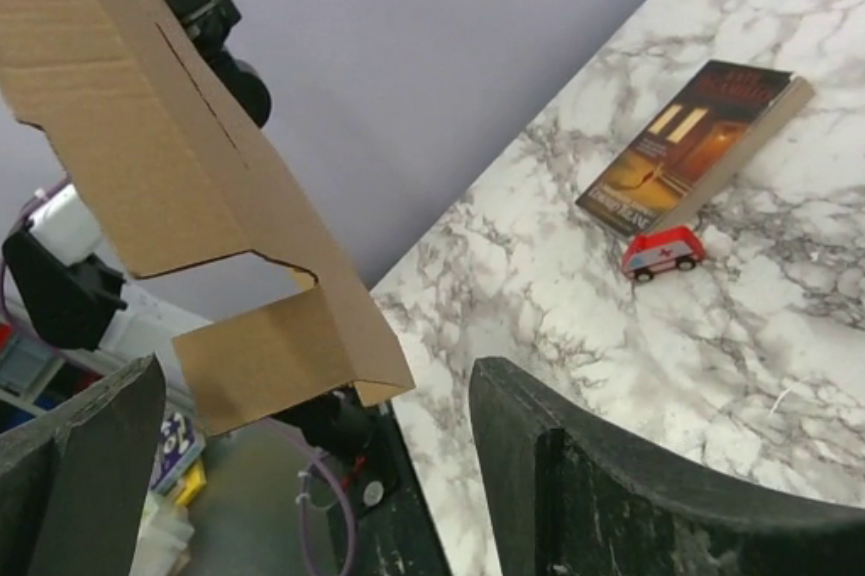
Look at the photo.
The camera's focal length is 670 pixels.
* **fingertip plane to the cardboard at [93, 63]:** 0.041 metres
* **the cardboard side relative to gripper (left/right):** left
